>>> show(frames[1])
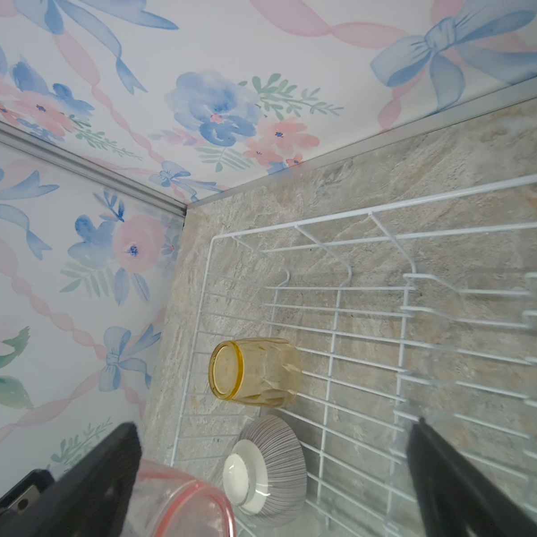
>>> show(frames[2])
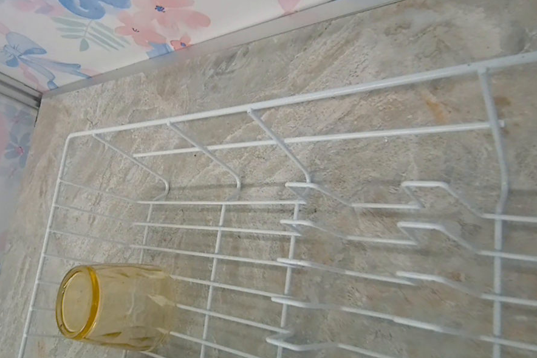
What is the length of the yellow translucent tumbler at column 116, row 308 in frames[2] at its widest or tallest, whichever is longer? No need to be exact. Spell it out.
Eleven centimetres.
